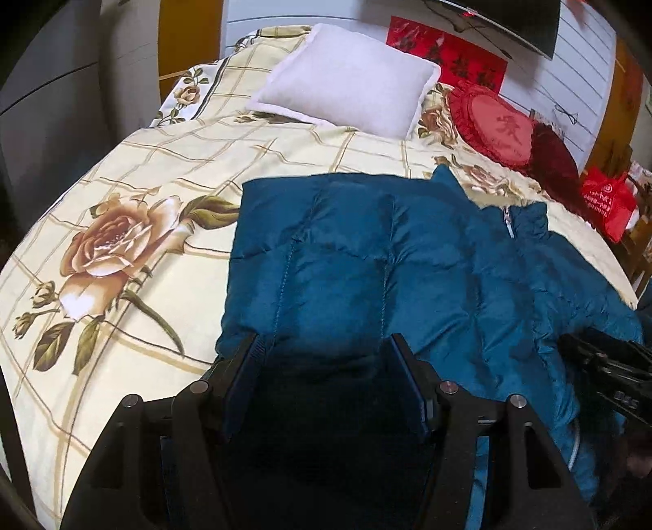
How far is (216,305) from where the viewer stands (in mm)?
167

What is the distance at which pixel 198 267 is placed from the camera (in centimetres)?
18.6

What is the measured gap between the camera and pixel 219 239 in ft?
0.689

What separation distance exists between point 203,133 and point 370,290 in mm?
454

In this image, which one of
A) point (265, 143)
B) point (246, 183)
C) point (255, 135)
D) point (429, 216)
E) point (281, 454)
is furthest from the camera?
point (255, 135)

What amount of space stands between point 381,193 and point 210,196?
0.177 m

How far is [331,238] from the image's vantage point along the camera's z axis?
15.0 cm

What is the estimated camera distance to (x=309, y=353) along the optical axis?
0.114m

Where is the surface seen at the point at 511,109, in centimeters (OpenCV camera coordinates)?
(72.7, -64.3, 61.6)

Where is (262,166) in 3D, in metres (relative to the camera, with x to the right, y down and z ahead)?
(-0.082, -0.138, 0.293)

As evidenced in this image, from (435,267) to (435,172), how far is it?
207 millimetres

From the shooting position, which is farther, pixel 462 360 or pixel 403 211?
pixel 403 211

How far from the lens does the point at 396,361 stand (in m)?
0.098

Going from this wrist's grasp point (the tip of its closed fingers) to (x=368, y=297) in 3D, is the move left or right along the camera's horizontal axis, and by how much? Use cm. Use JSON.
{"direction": "right", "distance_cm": 2.3}

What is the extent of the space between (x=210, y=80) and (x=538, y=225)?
32.74 inches

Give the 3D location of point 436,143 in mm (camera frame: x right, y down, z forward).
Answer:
(329, -387, 622)

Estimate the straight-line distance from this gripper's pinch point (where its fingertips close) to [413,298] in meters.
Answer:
0.055

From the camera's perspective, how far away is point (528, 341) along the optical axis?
12.5 centimetres

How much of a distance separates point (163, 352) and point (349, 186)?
186 millimetres

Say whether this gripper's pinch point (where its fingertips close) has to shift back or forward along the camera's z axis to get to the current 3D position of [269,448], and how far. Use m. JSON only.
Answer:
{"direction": "back", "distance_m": 0.045}

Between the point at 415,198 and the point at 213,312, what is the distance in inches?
7.24

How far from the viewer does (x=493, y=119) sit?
634 mm

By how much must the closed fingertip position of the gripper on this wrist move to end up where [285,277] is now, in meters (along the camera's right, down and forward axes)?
(-0.022, -0.033, 0.001)

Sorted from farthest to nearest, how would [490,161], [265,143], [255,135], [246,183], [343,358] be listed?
1. [490,161]
2. [255,135]
3. [265,143]
4. [246,183]
5. [343,358]

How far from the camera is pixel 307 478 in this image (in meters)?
0.077

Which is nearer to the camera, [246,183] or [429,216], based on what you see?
[429,216]

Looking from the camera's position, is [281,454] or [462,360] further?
[462,360]
